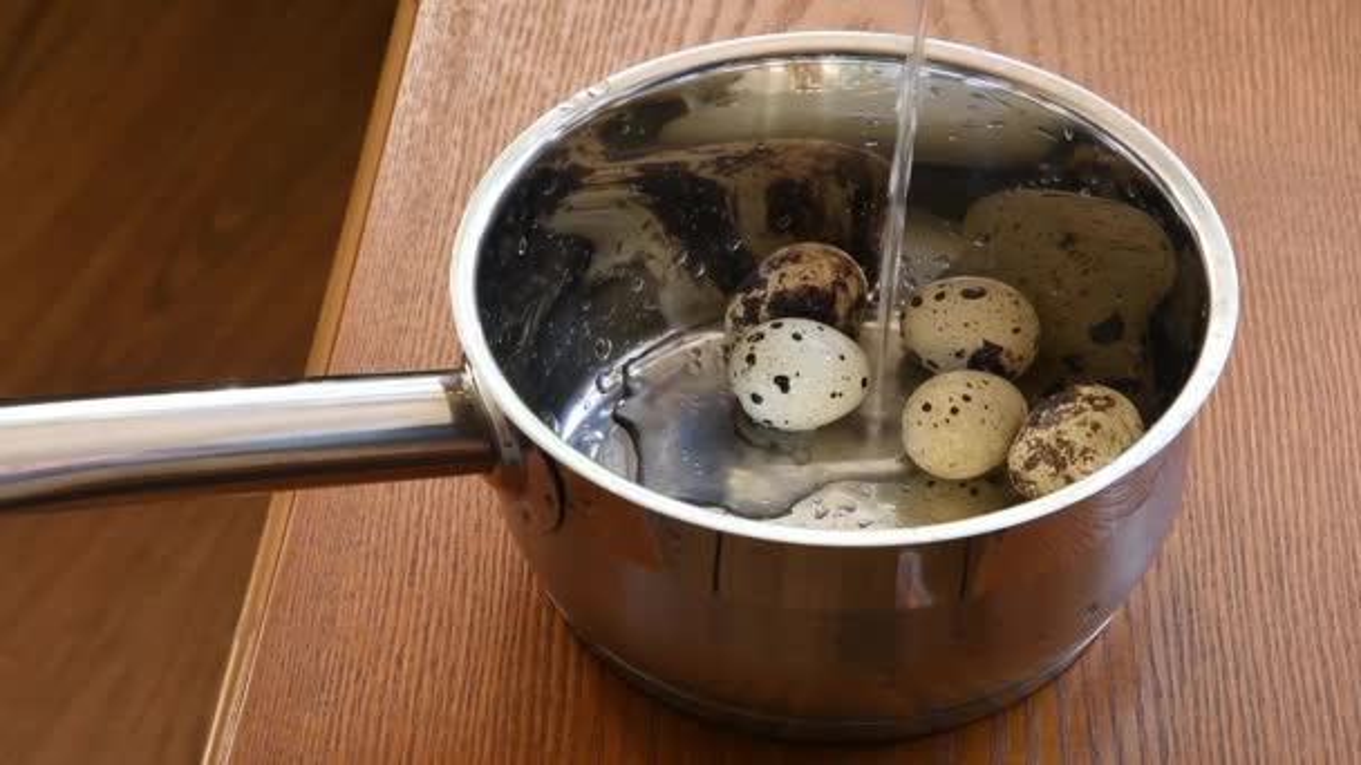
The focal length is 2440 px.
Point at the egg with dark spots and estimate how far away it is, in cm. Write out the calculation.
Position in the image: (798, 374)
Endpoints: (728, 370), (867, 379)
Span in pixels = sqrt((867 - 728)^2 + (379 - 370)^2) = 139 px
Actual span: about 3.2 cm
Distance from the camera = focal length * actual span / span in pixels = 2440 * 3.2 / 139 = 56.2 cm
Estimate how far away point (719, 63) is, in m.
0.560
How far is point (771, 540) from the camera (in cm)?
44.6
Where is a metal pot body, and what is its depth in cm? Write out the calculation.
Position in the image: (815, 584)
Endpoints: (594, 88), (1024, 692)
Span in pixels = sqrt((1024 - 594)^2 + (692 - 88)^2) = 741 px
Actual span: about 14.7 cm
Distance from the camera = focal length * actual span / span in pixels = 2440 * 14.7 / 741 = 48.4 cm
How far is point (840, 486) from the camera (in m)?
0.570
